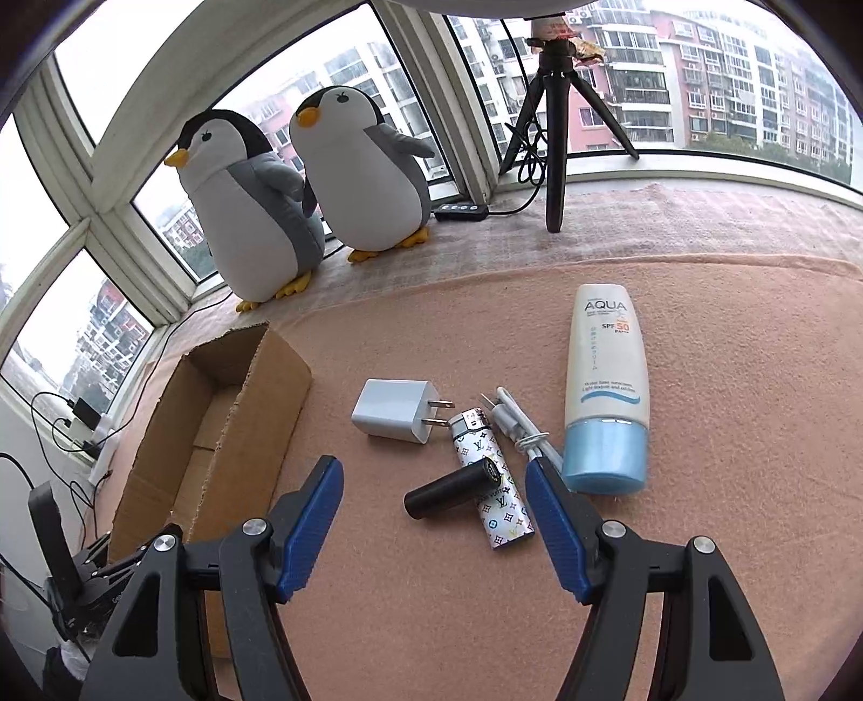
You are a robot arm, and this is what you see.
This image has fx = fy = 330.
**If we want the sunscreen tube and the black cylinder at column 453, row 491 less likely to touch, which way should the sunscreen tube be nudged sideways in the picture, right or left?**
Right.

**Loading items starting from the right side of the image, is the black cylinder at column 453, row 491 loaded after or before the sunscreen tube?**
After.

**Pushing the box at column 216, row 410 from its right side in the image, would it travel toward the middle or the edge of the photo?**
The edge.

